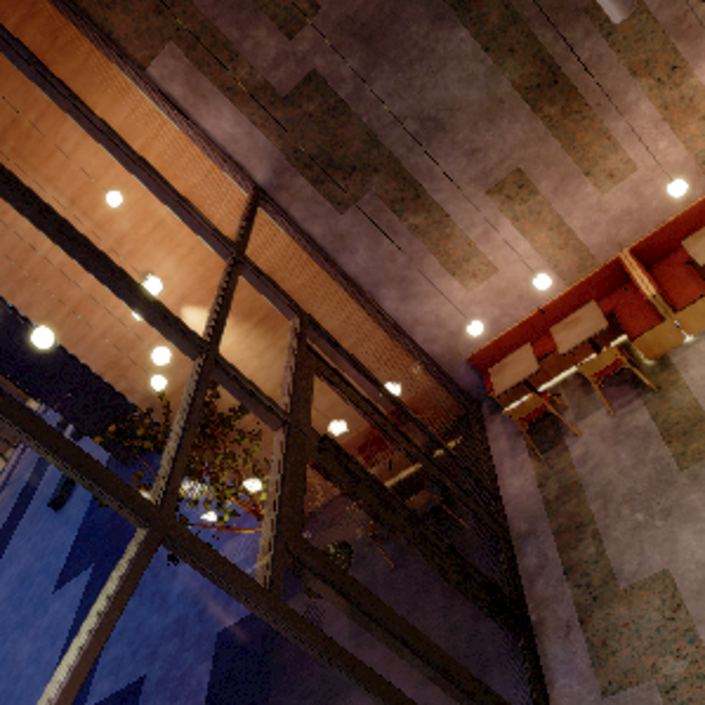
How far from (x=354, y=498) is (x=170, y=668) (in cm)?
832

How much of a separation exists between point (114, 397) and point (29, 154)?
42.9 ft

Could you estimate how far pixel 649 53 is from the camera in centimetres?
904

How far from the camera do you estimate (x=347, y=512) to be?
1202cm

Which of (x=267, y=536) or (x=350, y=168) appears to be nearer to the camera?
(x=267, y=536)

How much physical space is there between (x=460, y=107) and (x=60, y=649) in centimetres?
1518

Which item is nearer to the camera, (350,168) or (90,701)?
(350,168)

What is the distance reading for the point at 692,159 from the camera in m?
9.69

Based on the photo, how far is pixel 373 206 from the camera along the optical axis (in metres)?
9.93

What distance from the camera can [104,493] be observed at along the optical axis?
446cm

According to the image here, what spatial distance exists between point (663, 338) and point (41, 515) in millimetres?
23301

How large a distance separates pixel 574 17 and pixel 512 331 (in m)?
3.96

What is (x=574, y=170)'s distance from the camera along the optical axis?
383 inches

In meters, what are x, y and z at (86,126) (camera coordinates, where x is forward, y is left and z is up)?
(7.24, 2.68, 2.25)

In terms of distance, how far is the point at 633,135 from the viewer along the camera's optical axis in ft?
31.2

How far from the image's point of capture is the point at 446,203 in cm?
993

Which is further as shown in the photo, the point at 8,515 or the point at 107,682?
the point at 8,515

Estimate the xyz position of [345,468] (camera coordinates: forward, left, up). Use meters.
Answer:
(7.08, 0.11, -1.08)

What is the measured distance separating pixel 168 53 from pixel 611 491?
23.5 ft

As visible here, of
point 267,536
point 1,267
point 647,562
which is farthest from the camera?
point 1,267

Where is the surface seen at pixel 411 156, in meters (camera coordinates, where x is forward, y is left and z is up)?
(9.59, -0.66, 2.42)

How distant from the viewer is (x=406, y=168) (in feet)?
31.7

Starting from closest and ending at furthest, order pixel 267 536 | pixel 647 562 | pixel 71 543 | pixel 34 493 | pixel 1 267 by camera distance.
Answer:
pixel 267 536, pixel 647 562, pixel 1 267, pixel 71 543, pixel 34 493
